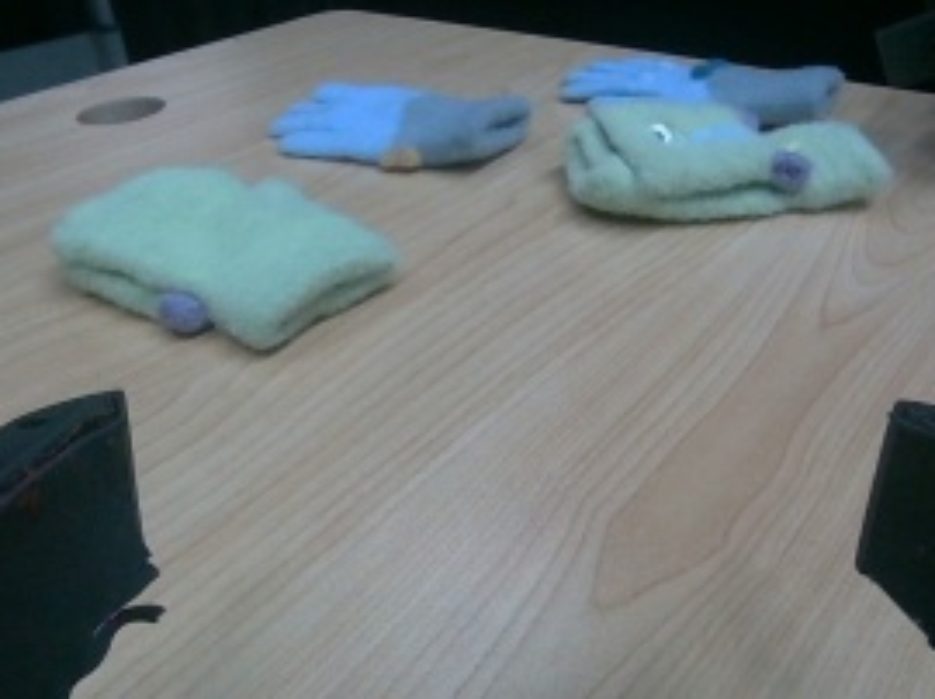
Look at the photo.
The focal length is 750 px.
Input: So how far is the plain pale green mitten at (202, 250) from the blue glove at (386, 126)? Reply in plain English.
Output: Roughly 14.5cm in a straight line.
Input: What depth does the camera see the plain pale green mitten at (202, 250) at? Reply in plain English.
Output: It's 24.4cm away.
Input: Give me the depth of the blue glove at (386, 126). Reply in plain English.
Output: Maybe 35.3cm.
